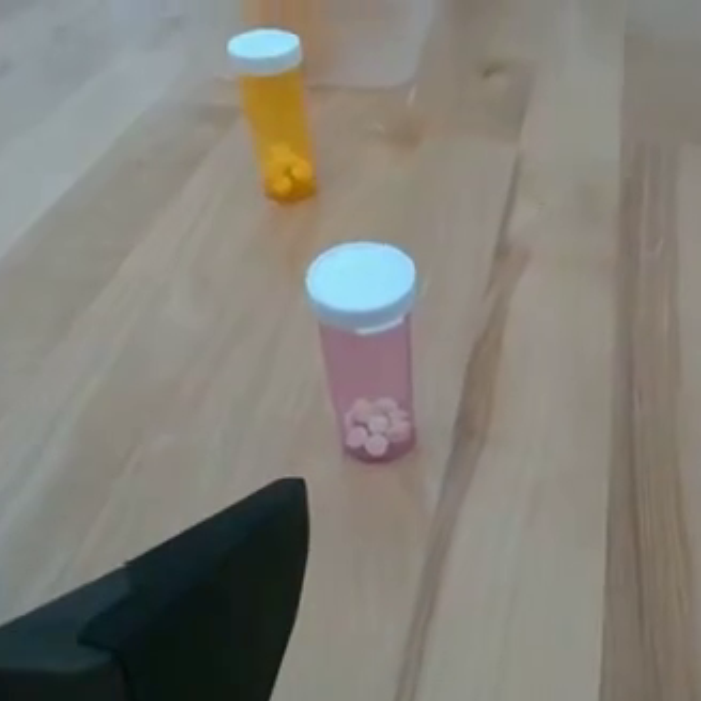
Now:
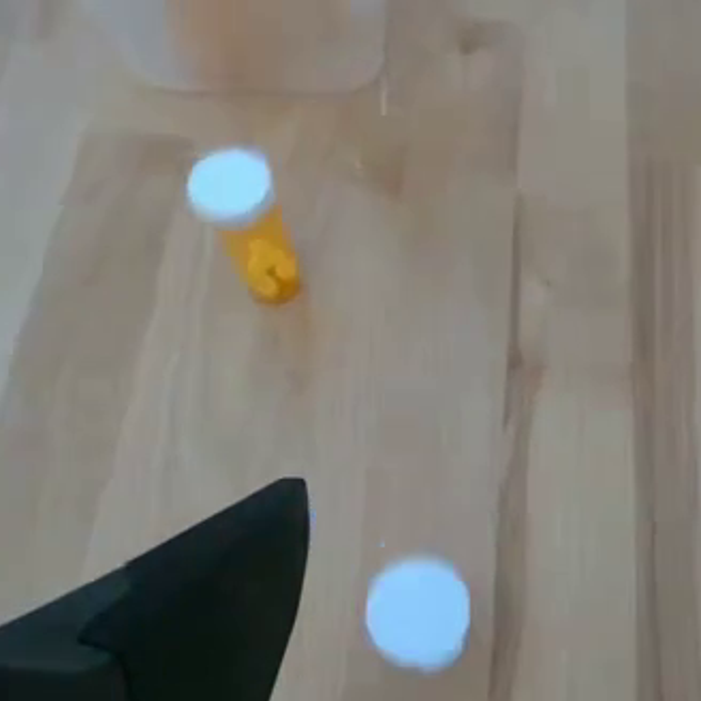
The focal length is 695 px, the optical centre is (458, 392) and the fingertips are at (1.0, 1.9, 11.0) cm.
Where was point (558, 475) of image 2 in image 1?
[536, 326]
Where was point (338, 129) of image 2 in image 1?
[370, 108]
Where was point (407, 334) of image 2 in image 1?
[402, 230]
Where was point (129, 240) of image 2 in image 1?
[167, 160]
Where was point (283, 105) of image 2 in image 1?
[327, 92]
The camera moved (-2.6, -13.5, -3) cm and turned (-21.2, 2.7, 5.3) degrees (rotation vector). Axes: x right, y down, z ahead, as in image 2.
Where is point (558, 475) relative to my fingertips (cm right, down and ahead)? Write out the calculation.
Match in image 1: (536, 326)
Lens distortion: small
Without the rotation = (536, 326) rotated by (21.2, -2.7, -5.3) degrees = (490, 38)
Parallax in y = 38 − 475 = -437 px
Pixels from centre = 38 − 392 = -354 px
Depth = (focal length × move down − pixels from centre × move ahead) / parallax = (695 × (-13.5) − (-354) × (-3)) / (-437) = (-9382.5 − 1062) / (-437) = -10444.5 / (-437) = 23.9 cm
Right of the camera = (x − centre x) × depth / focal length = (558 − 458) × 23.9 / 695 = 3.4 cm
Down from the camera = (y − centre y) × depth / focal length = (475 − 392) × 23.9 / 695 = 2.9 cm
From the fingertips = (right, down, depth) − fingertips = (3.4, 2.9, 23.9) − (1.0, 1.9, 11.0) = (2.4, 1.0, 12.9) cm
Between the fingers? no
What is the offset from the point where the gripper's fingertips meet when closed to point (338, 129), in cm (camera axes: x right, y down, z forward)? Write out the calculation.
Match in image 1: (370, 108)
Lens distortion: small
Without the rotation = (370, 108) rotated by (21.2, -2.7, -5.3) degrees = (260, -255)
Parallax in y = -255 − 129 = -384 px
Pixels from centre = -255 − 392 = -647 px
Depth = (focal length × move down − pixels from centre × move ahead) / parallax = (695 × (-13.5) − (-647) × (-3)) / (-384) = (-9382.5 − 1941) / (-384) = -11323.5 / (-384) = 29.5 cm
Right of the camera = (x − centre x) × depth / focal length = (338 − 458) × 29.5 / 695 = -5.1 cm
Down from the camera = (y − centre y) × depth / focal length = (129 − 392) × 29.5 / 695 = -11.2 cm
From the fingertips = (right, down, depth) − fingertips = (-5.1, -11.2, 29.5) − (1.0, 1.9, 11.0) = (-6.1, -13.1, 18.5) cm
Between the fingers? no
